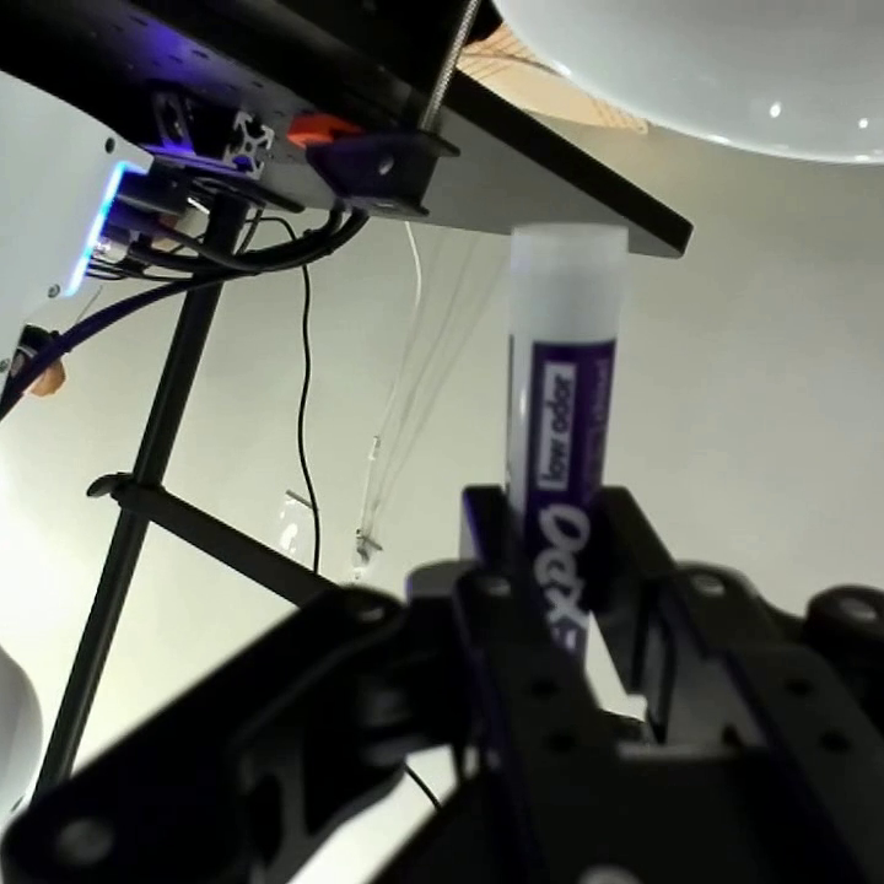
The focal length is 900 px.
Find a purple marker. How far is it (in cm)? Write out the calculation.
Pixel: (566, 284)
Endpoints: (508, 433), (604, 444)
Size in pixels = √((604 - 508)² + (444 - 433)²) = 97 px
Actual size ≈ 1.6 cm
Depth = focal length × actual size / size in pixels = 900 × 1.6 / 97 = 14.8 cm
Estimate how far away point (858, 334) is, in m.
1.095
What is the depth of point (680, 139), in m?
1.354
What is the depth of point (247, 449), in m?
1.970
